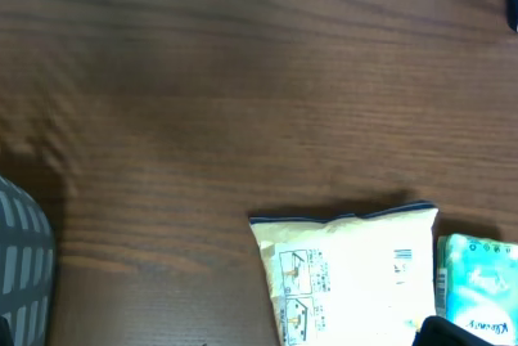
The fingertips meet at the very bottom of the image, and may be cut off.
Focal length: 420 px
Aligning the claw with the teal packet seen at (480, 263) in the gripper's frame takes 7.6 in to the right and 4.1 in down.
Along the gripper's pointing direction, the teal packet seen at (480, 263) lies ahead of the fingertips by 6.9 in.
